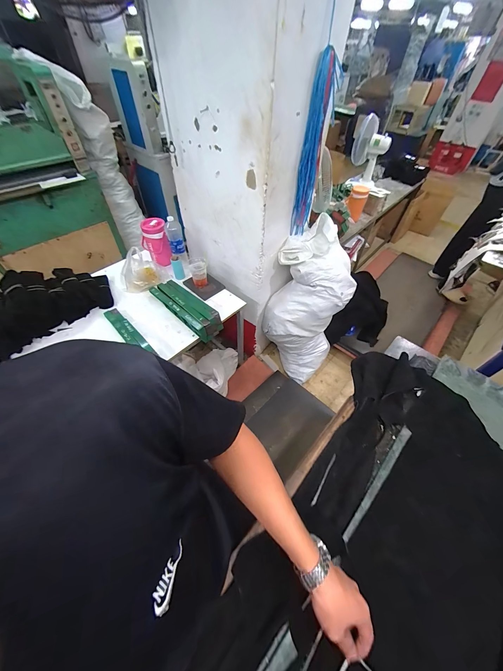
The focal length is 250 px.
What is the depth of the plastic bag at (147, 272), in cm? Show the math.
Edges: (121, 274), (166, 274)
Actual size ≈ 24.8 cm
Size in pixels = 166 - 121 = 45 px
Distance = focal length × actual size / size in pixels = 250 × 24.8 / 45 = 137.8 cm
